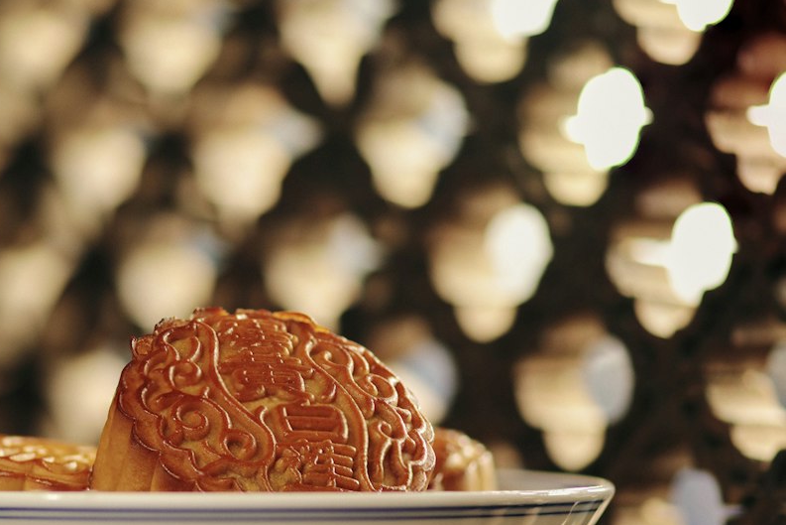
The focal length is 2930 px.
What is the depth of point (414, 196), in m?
0.888
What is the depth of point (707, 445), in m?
0.809
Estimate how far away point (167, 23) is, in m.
0.947
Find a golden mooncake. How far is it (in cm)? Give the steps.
Location: (261, 411)
Edge pixels: (112, 402), (429, 426)
Size in the image = √((429 - 112)² + (426 - 402)²) = 318 px
Physical size ≈ 7.7 cm
Depth = focal length · physical size / size in the image = 2930 · 7.7 / 318 = 70.9 cm
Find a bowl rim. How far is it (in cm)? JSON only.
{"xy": [207, 505], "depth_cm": 65.9}
